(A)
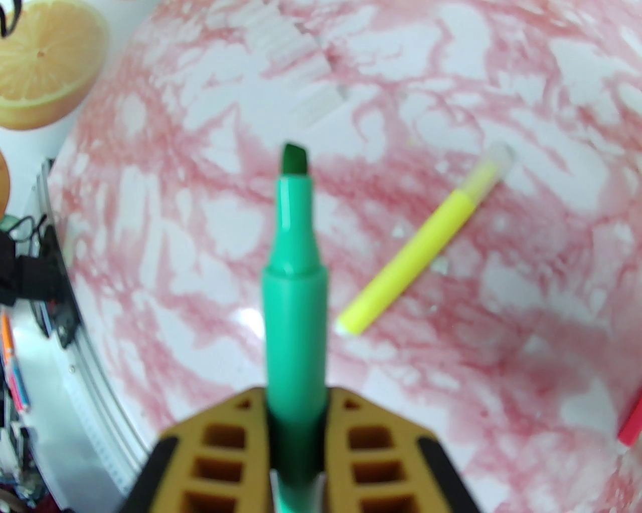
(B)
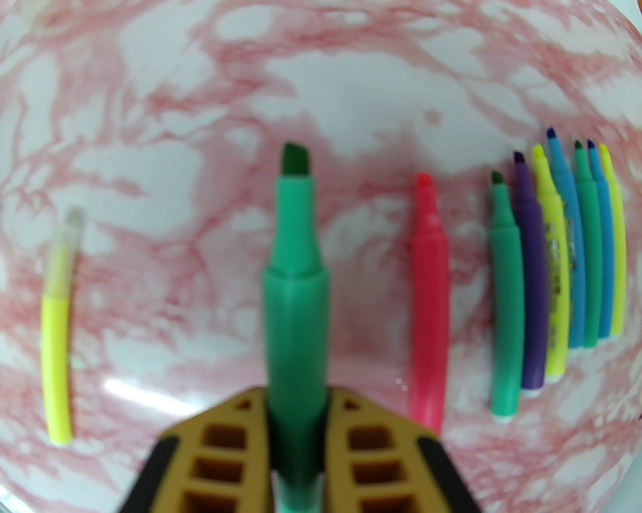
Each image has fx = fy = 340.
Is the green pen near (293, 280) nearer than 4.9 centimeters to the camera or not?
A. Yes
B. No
B. No
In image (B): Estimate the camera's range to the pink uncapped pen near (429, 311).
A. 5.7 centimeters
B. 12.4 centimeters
B. 12.4 centimeters
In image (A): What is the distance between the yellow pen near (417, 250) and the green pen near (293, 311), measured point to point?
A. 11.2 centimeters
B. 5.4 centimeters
A. 11.2 centimeters
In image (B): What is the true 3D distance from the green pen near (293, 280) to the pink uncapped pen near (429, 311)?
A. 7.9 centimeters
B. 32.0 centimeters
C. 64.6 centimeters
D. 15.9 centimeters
A. 7.9 centimeters
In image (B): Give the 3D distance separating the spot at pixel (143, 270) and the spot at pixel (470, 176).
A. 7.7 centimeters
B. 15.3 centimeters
B. 15.3 centimeters
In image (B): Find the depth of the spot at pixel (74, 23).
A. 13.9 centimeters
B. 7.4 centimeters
A. 13.9 centimeters
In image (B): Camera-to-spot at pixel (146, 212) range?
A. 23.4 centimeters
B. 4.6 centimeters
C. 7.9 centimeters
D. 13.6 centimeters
D. 13.6 centimeters
